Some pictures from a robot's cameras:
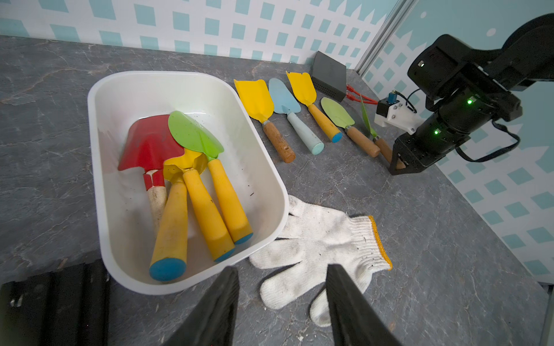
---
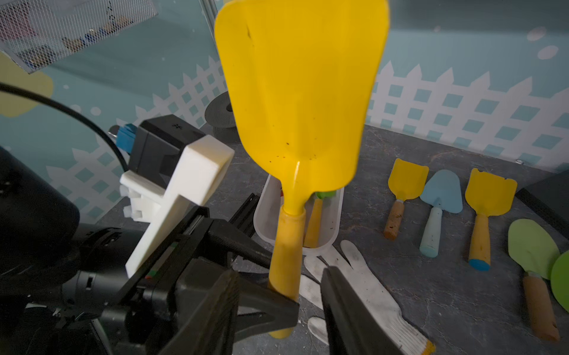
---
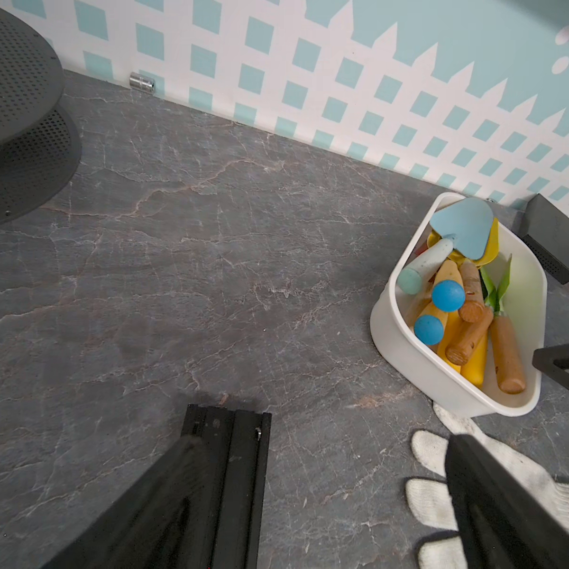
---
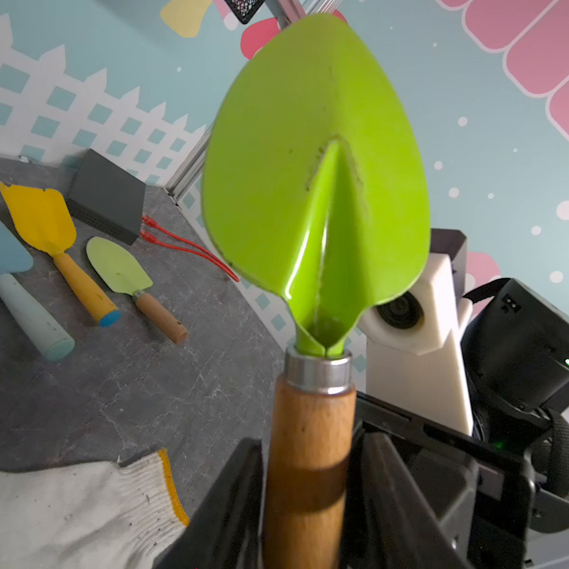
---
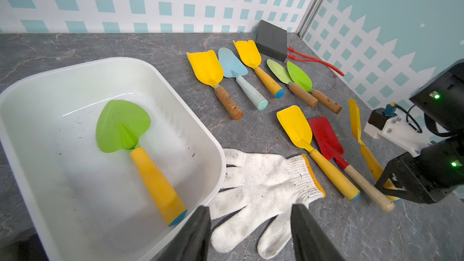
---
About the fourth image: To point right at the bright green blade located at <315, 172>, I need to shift 2 mm to the right and 74 mm up.
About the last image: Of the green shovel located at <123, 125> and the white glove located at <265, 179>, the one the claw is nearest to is the white glove.
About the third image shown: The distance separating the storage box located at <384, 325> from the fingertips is 202 mm.
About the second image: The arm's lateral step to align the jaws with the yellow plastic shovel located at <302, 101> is 10 mm to the right.
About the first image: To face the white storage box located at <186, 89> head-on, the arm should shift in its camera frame up.
